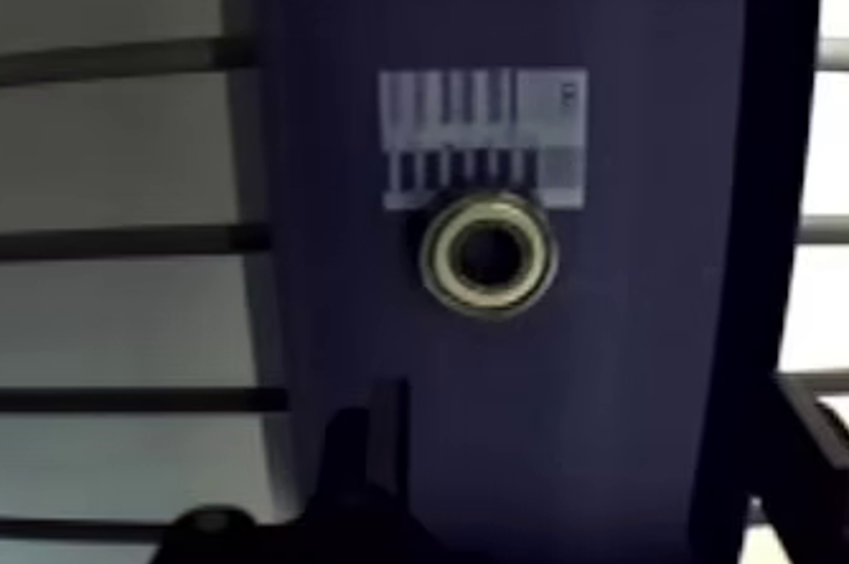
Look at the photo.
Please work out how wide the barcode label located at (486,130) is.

29 mm

